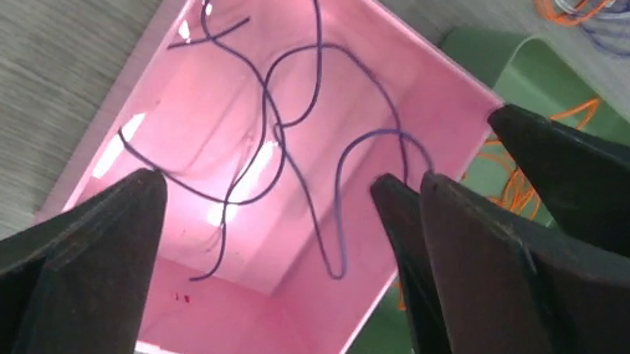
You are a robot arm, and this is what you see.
- Is the shallow pink plastic tray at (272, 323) positioned less than 6.2 centimetres from the arm's fingertips? Format: JSON
- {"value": false}
